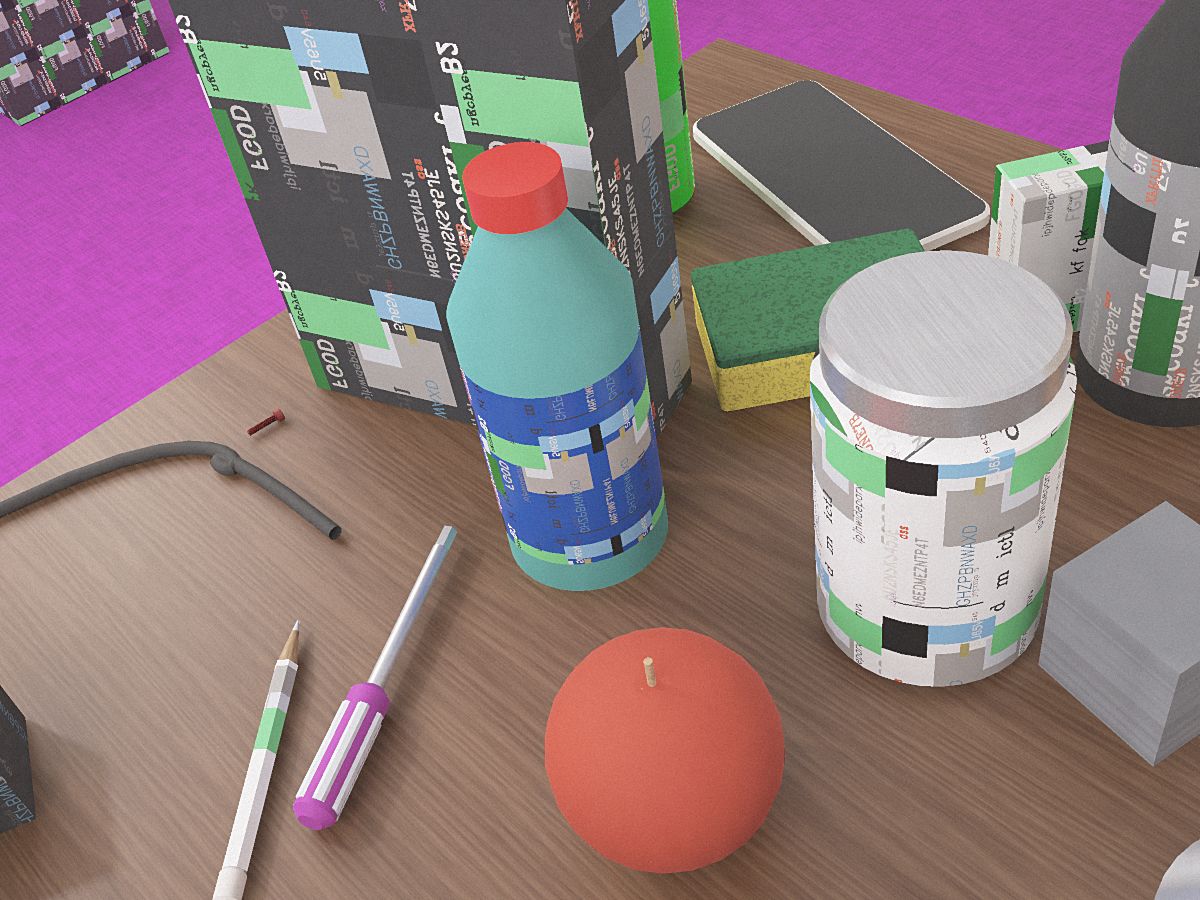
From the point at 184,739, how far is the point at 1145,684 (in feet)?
1.033

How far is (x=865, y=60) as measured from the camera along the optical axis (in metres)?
2.028

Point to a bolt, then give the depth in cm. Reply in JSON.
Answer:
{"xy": [271, 419], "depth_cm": 56.4}

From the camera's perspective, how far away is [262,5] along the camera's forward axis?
436mm

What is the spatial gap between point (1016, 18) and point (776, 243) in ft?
5.469

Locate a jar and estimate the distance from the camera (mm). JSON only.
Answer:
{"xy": [938, 462], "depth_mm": 348}

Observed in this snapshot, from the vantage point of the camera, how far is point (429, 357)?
52.8 cm

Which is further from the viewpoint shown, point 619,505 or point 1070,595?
point 619,505

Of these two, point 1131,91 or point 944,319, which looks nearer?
point 944,319

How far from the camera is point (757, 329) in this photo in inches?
20.48

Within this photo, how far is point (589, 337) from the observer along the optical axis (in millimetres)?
399

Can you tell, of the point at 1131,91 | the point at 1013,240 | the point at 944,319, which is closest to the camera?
the point at 944,319

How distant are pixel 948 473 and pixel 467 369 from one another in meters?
0.156

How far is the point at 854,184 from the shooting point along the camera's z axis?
0.623m

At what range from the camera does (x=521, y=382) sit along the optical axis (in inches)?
15.92

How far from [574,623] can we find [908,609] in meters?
0.126

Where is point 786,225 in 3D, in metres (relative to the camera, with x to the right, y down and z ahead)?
(0.090, -0.108, 0.620)

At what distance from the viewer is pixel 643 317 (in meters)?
0.486

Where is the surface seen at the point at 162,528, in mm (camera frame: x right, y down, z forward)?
(-179, 32, 529)
